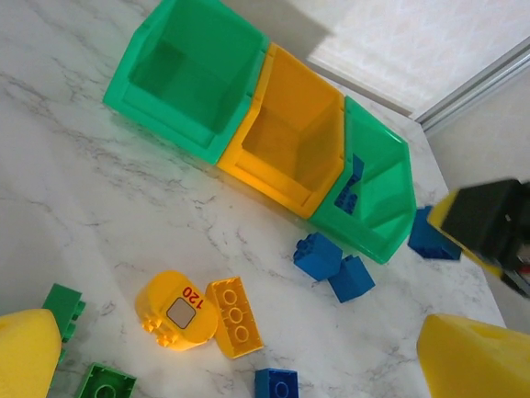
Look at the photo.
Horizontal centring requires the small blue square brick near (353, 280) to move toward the left.
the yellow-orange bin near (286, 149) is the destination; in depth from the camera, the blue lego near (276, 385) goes farther
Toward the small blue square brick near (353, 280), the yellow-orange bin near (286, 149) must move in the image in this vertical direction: down.
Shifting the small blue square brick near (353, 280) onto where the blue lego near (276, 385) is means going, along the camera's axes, 9.4 centimeters left, 7.0 centimeters down and 9.2 centimeters back.
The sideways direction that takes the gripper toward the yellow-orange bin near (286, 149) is right.
